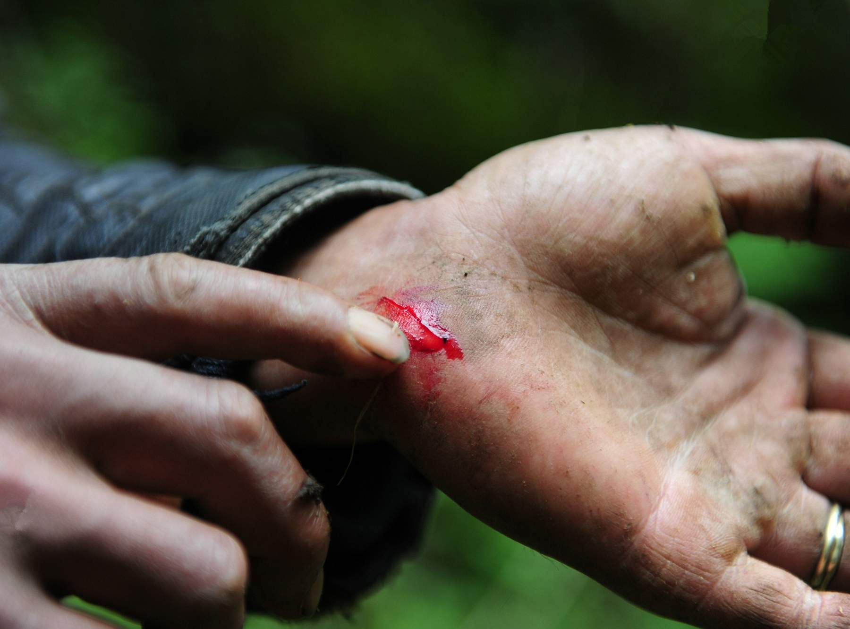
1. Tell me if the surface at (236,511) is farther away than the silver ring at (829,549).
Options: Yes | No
No
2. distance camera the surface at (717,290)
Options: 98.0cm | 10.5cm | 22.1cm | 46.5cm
22.1cm
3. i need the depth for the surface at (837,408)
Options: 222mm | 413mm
222mm
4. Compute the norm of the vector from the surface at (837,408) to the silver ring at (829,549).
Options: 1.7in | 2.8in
1.7in
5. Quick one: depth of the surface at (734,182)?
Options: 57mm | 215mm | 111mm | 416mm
215mm
